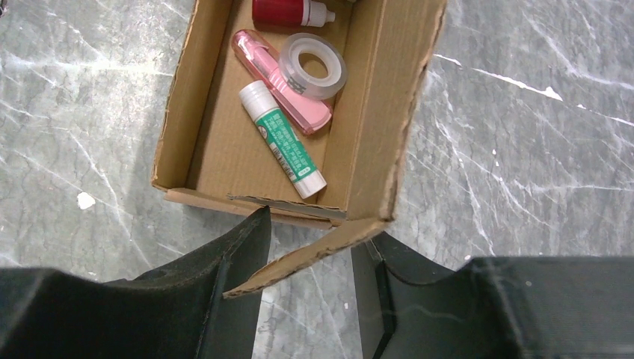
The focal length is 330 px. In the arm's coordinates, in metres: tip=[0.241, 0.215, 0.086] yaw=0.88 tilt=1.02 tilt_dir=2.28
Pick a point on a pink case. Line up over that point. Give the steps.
Pink case: at (309, 111)
Going straight down, the gripper lands at: (295, 218)
Gap right in the image ≈ 0.013 m
Gap up in the image ≈ 0.072 m
Image right, in the arm's axes = (cos(yaw), sin(yaw)) = (cos(0.88), sin(0.88)) = (0.637, 0.771)
Image up, in the arm's axes = (-sin(yaw), cos(yaw)) = (-0.771, 0.637)
Move = gap right * image right + gap up * image up = 0.013 * (0.637, 0.771) + 0.072 * (-0.771, 0.637) = (-0.047, 0.056) m
Target = tip + move = (0.241, 0.215) + (-0.047, 0.056) = (0.194, 0.271) m
Length of the move = sqrt((-0.047)^2 + 0.056^2) = 0.073 m
Lined up already (within 0.02 m)? 0.073 >= 0.02, so no
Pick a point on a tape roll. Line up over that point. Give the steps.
Tape roll: at (318, 89)
Going straight down, the gripper lands at: (295, 218)
Gap right in the image ≈ 0.018 m
Gap up in the image ≈ 0.086 m
Image right, in the arm's axes = (cos(yaw), sin(yaw)) = (cos(0.88), sin(0.88)) = (0.637, 0.771)
Image up, in the arm's axes = (-sin(yaw), cos(yaw)) = (-0.771, 0.637)
Move = gap right * image right + gap up * image up = 0.018 * (0.637, 0.771) + 0.086 * (-0.771, 0.637) = (-0.055, 0.069) m
Target = tip + move = (0.241, 0.215) + (-0.055, 0.069) = (0.186, 0.284) m
Length of the move = sqrt((-0.055)^2 + 0.069^2) = 0.088 m
Lined up already (within 0.02 m)? 0.088 >= 0.02, so no
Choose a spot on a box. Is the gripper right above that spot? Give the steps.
Box: at (217, 172)
Going straight down, the gripper lands at: (295, 218)
Gap right in the image ≈ -0.045 m
Gap up in the image ≈ 0.030 m
Image right, in the arm's axes = (cos(yaw), sin(yaw)) = (cos(0.88), sin(0.88)) = (0.637, 0.771)
Image up, in the arm's axes = (-sin(yaw), cos(yaw)) = (-0.771, 0.637)
Move = gap right * image right + gap up * image up = -0.045 * (0.637, 0.771) + 0.030 * (-0.771, 0.637) = (-0.052, -0.016) m
Target = tip + move = (0.241, 0.215) + (-0.052, -0.016) = (0.189, 0.199) m
Length of the move = sqrt((-0.052)^2 + (-0.016)^2) = 0.054 m
Lined up (within 0.02 m)? 0.054 >= 0.02, so no
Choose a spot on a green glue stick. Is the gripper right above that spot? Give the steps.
Green glue stick: at (258, 102)
Going straight down, the gripper lands at: (295, 218)
Gap right in the image ≈ -0.021 m
Gap up in the image ≈ 0.073 m
Image right, in the arm's axes = (cos(yaw), sin(yaw)) = (cos(0.88), sin(0.88)) = (0.637, 0.771)
Image up, in the arm's axes = (-sin(yaw), cos(yaw)) = (-0.771, 0.637)
Move = gap right * image right + gap up * image up = -0.021 * (0.637, 0.771) + 0.073 * (-0.771, 0.637) = (-0.070, 0.030) m
Target = tip + move = (0.241, 0.215) + (-0.070, 0.030) = (0.171, 0.245) m
Length of the move = sqrt((-0.070)^2 + 0.030^2) = 0.076 m
Lined up (within 0.02 m)? 0.076 >= 0.02, so no
